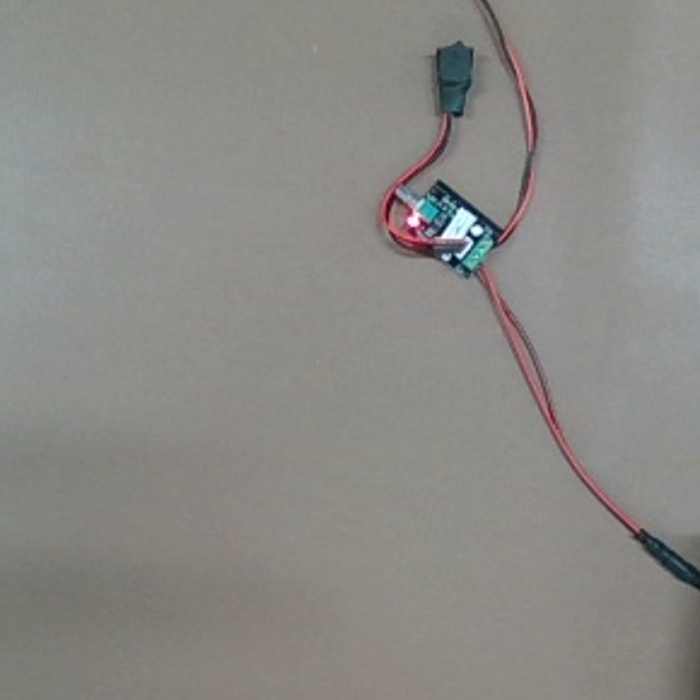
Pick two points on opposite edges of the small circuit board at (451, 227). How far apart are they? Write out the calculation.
Physical size ≈ 4.9 cm
Edge pixels: (418, 201), (483, 254)
Size in the image = √((483 - 418)² + (254 - 201)²) = 84 px
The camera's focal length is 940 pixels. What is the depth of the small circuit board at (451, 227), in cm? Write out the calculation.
Depth = focal length × physical size / size in the image = 940 × 4.9 / 84 = 54.8 cm
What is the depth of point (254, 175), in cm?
55.1
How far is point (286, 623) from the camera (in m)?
0.594
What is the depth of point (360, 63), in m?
0.541
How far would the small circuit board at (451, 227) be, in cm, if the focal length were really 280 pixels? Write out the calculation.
Depth = focal length × physical size / size in the image = 280 × 4.9 / 84 = 16.3 cm
